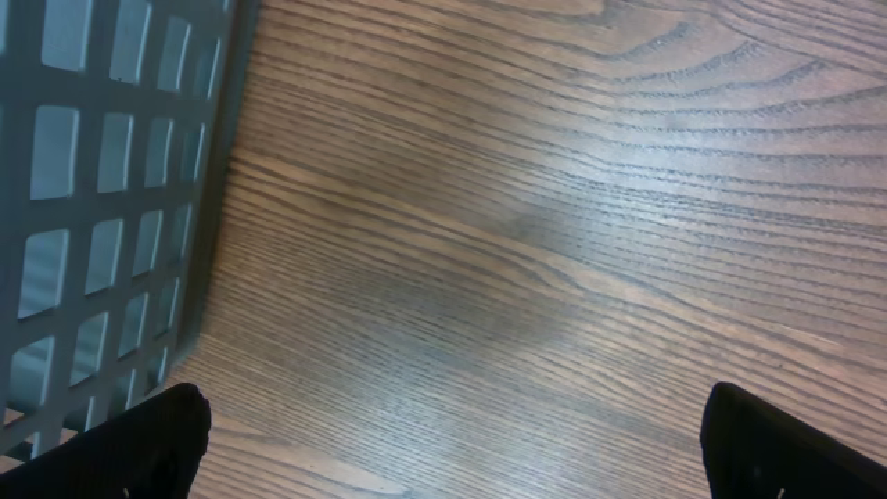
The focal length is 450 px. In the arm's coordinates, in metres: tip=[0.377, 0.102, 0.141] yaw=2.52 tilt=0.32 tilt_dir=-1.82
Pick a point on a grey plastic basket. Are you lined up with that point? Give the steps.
Grey plastic basket: pixel (115, 63)
Going straight down, the gripper lands at: (478, 272)
Gap right in the picture: about -0.114 m
Gap up in the picture: about 0.086 m
Picture right, in the arm's axes = (cos(yaw), sin(yaw)) = (cos(2.52), sin(2.52)) = (-0.813, 0.582)
Picture up, in the arm's axes = (-sin(yaw), cos(yaw)) = (-0.582, -0.813)
Move = gap right * picture right + gap up * picture up = -0.114 * (-0.813, 0.582) + 0.086 * (-0.582, -0.813) = (0.043, -0.136) m
New position = tip + move = (0.377, 0.102) + (0.043, -0.136) = (0.420, -0.034) m
Distance to move = sqrt(0.043^2 + (-0.136)^2) = 0.143 m
Lined up (within 0.02 m)? 0.143 >= 0.02, so no
